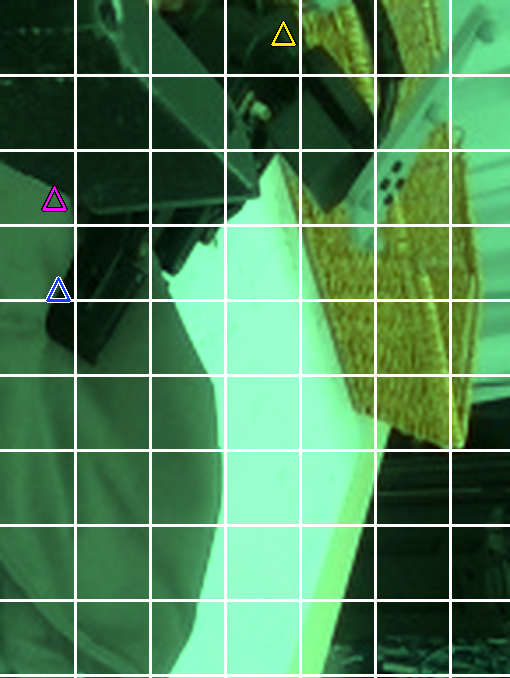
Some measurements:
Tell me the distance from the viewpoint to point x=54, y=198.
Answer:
Roughly 0.294 m
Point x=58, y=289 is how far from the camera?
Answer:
Roughly 0.289 m
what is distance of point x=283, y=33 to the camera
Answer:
Roughly 0.263 m
